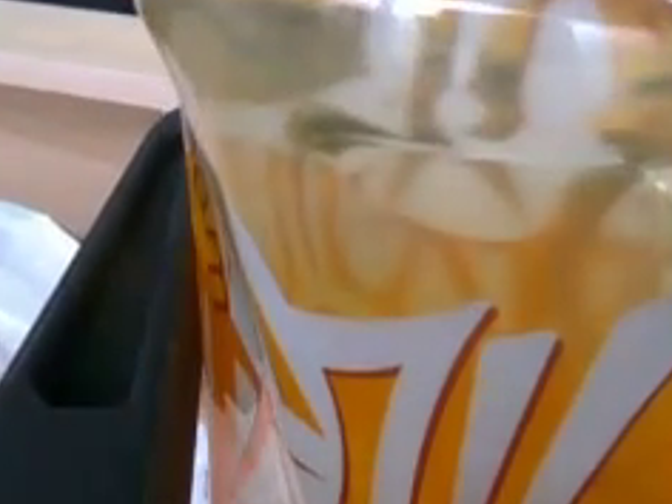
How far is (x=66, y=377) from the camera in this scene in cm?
8.6

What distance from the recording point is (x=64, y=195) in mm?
681

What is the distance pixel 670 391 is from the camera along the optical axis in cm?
8.3

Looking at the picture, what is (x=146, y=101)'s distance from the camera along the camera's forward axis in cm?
51.5

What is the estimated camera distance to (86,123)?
650 mm

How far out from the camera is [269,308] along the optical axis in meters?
0.084

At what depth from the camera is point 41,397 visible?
0.268ft

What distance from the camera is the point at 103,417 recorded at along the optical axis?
80mm
